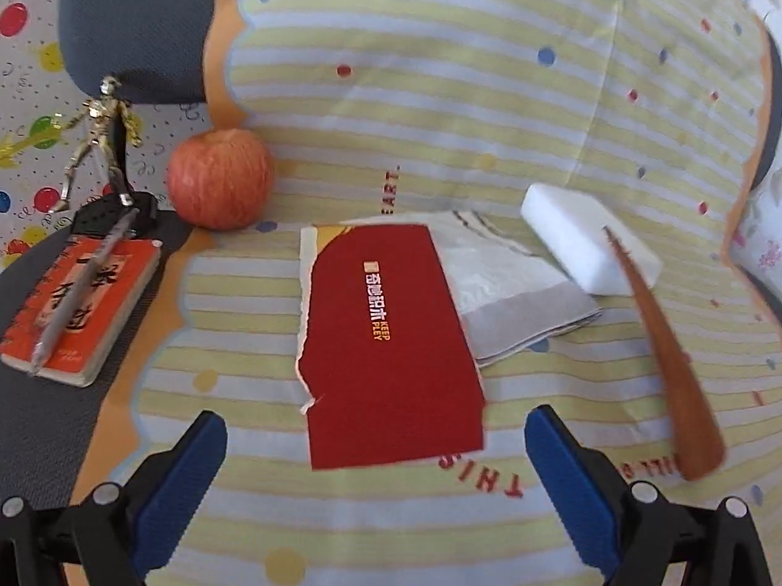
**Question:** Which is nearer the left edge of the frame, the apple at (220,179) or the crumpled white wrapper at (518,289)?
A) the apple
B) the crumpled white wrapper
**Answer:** A

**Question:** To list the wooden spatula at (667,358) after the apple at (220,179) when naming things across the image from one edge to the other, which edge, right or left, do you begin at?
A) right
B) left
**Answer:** B

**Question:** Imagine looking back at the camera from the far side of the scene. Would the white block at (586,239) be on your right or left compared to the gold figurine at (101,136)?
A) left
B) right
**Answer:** A

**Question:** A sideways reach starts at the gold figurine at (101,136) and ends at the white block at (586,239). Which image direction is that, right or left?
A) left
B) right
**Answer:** B

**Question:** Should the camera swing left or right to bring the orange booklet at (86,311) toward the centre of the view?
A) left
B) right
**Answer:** A

